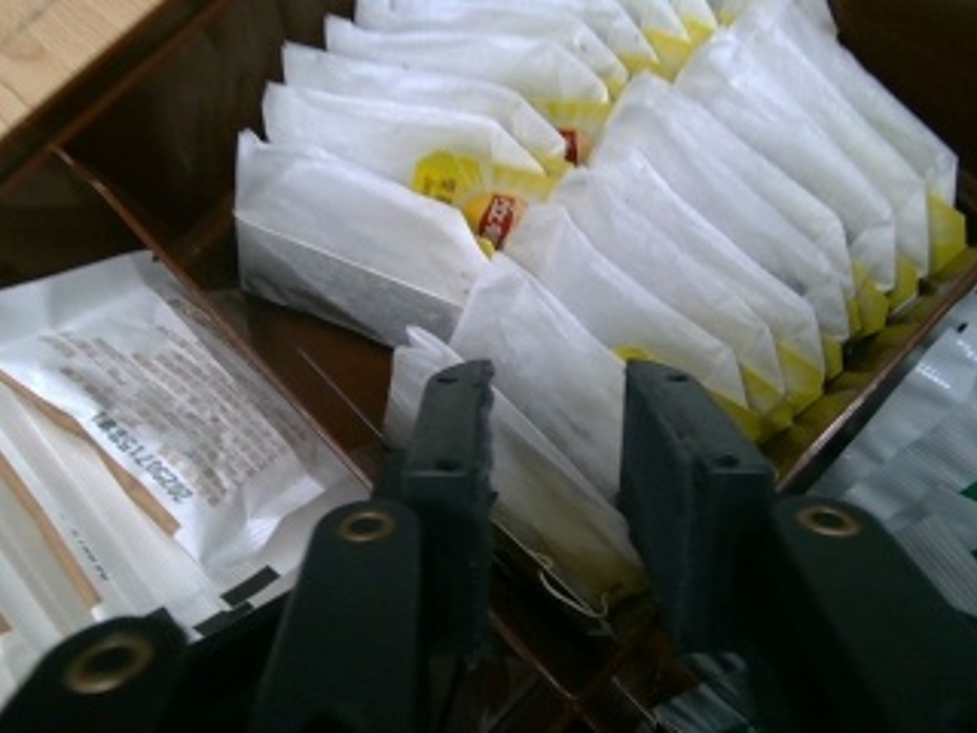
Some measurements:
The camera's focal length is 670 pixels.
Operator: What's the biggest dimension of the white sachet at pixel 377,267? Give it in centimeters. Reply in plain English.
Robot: The estimated length of the white sachet at pixel 377,267 is 5.3 centimeters.
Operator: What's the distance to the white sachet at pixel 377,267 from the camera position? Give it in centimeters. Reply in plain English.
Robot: The white sachet at pixel 377,267 has a depth from the camera of 13.8 centimeters.
